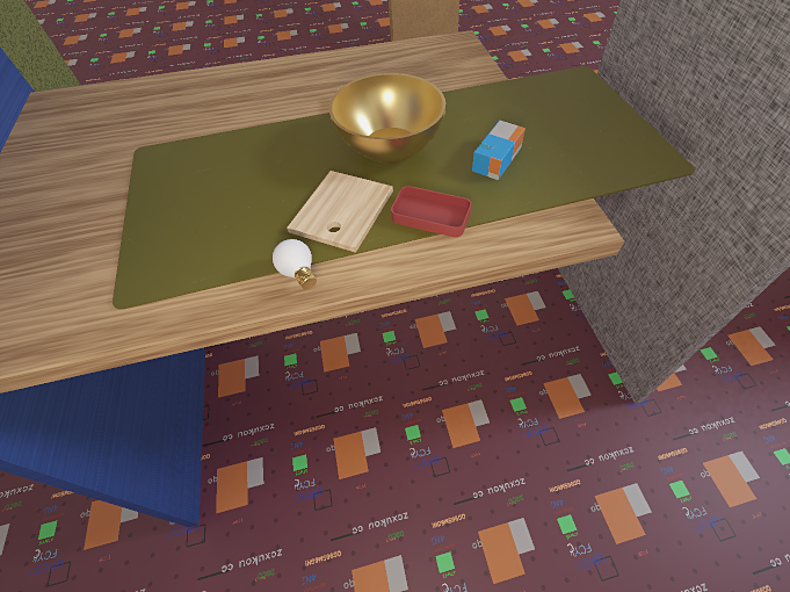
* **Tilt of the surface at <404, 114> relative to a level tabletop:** 51 deg
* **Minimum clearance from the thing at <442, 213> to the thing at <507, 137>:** 2.4 inches
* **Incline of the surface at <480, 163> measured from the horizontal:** 90 deg
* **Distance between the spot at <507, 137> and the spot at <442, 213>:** 5.2 inches
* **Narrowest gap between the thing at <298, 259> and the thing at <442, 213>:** 4.0 inches
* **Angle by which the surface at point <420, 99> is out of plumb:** 23 deg
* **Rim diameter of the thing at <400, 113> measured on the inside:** 5.3 inches
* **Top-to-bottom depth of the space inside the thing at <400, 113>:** 2.3 inches
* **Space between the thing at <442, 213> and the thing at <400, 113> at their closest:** 1.5 inches
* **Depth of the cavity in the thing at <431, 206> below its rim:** 0.5 inches
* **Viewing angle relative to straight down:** 34 deg
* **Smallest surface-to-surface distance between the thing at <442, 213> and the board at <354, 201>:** 0.6 inches
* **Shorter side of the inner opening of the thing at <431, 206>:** 1.8 inches
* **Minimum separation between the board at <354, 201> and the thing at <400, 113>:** 1.1 inches
